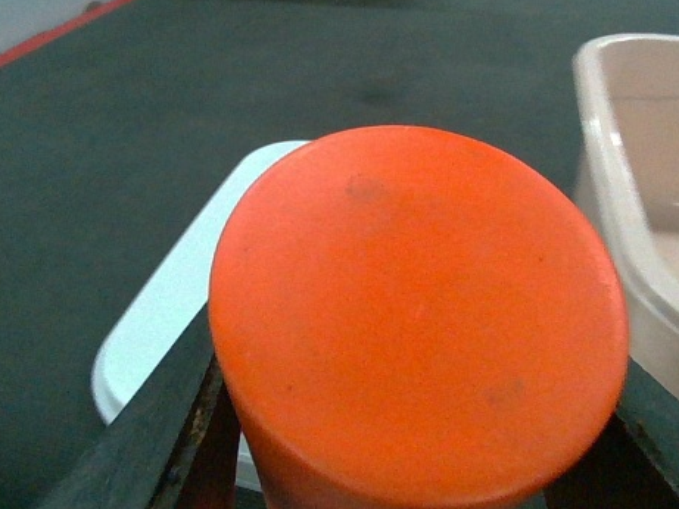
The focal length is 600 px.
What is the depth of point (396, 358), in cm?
6.0
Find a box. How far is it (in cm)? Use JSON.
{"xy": [616, 193], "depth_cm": 25.8}
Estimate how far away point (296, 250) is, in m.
0.065
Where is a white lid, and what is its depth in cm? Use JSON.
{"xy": [176, 299], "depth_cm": 40.6}
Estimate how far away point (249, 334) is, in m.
0.063
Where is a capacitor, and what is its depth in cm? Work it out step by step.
Pixel: (420, 315)
Edges: (209, 319), (626, 319)
Size in the image = 626 − 209 = 417 px
Real size ≈ 4.5 cm
Depth = focal length × real size / size in the image = 600 × 4.5 / 417 = 6.5 cm
